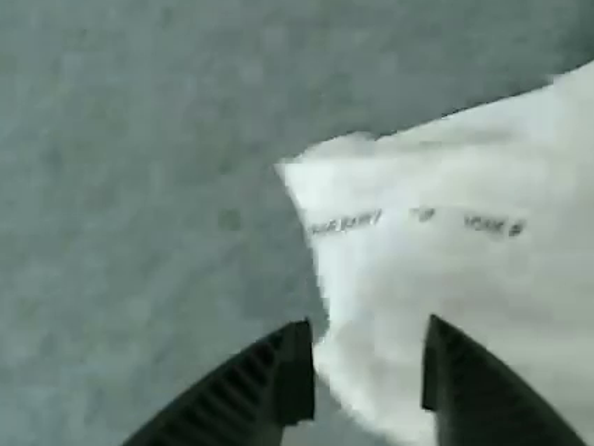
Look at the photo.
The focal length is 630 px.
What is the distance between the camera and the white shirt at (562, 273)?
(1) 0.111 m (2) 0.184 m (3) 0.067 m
2

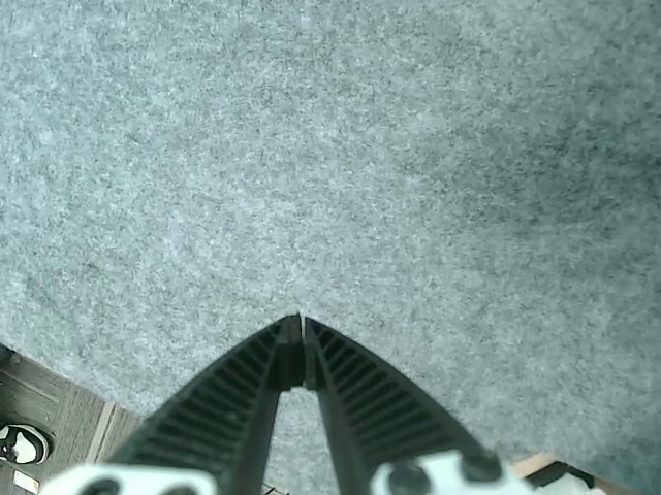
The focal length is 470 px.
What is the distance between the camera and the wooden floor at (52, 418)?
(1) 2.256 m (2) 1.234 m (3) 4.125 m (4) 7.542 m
2

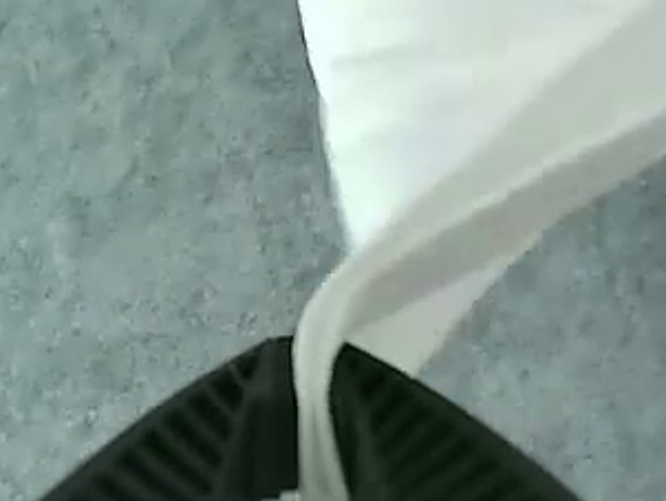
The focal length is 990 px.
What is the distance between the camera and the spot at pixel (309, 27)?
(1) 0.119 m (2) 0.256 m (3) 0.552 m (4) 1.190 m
2

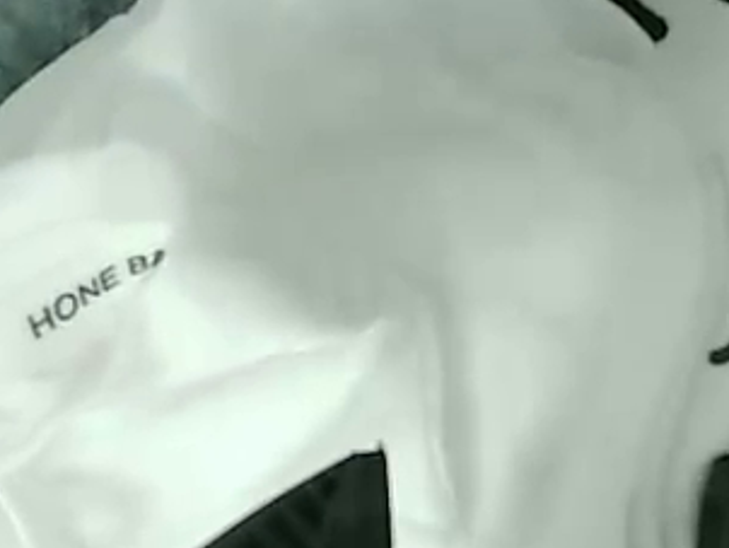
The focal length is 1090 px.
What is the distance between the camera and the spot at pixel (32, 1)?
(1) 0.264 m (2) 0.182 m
2

